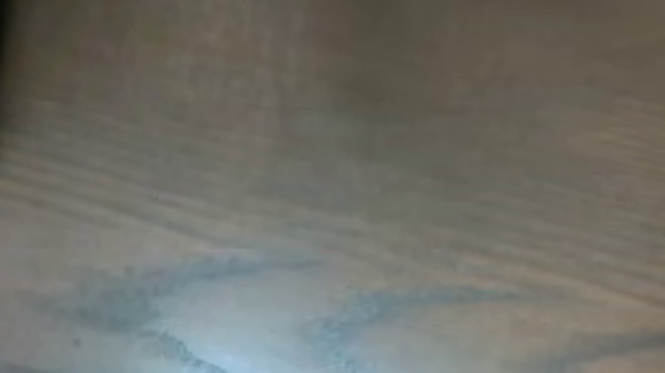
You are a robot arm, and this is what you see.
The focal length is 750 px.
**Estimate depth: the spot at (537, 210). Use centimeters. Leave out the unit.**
35.4

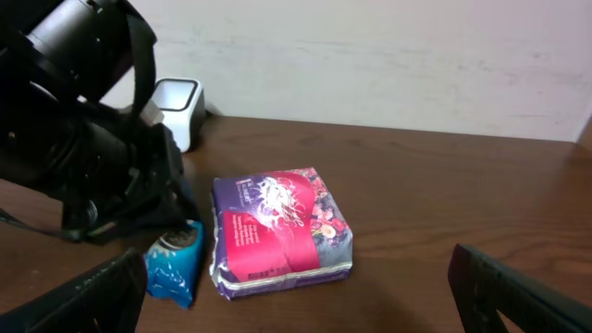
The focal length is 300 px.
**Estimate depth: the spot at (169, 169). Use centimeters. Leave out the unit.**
22.2

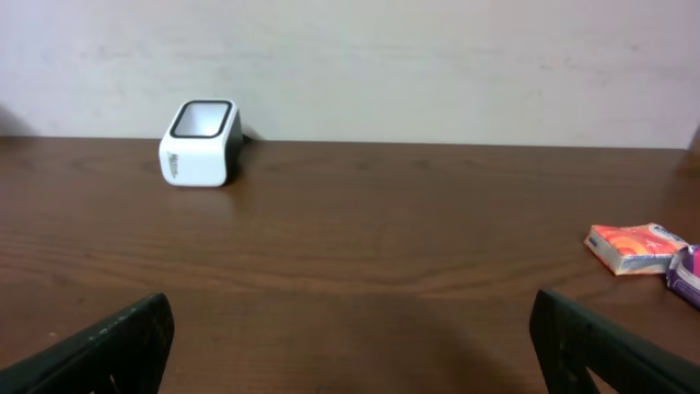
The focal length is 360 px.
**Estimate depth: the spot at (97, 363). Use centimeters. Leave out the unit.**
6.6

